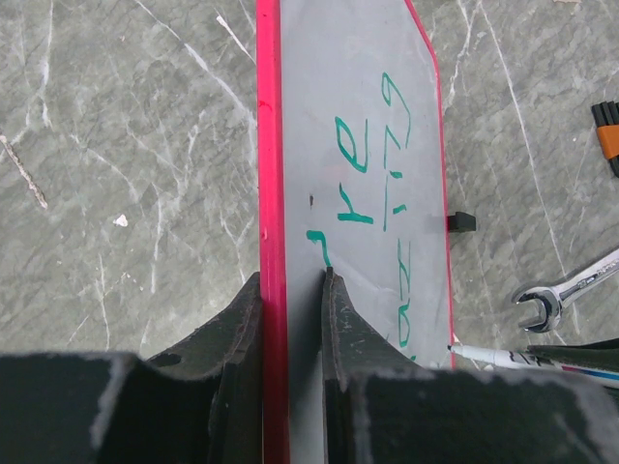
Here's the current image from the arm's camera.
Input: Find the distance between the surface at <128, 157> and the camera.
Output: about 37.4 cm
Input: Work out how far the surface at <256, 351> is from the camera's viewpoint.
Output: about 9.4 cm
Input: Looking at this photo, would you say the surface at <346, 167> is nearer to the camera than the surface at <312, 314>? Yes or no?
Output: no
Input: Give me the direct distance from the surface at <80, 206> to the surface at <346, 167>.
Output: about 29.5 cm
Input: how far away is the surface at <92, 209> from the camera in this shot
Output: about 36.8 cm
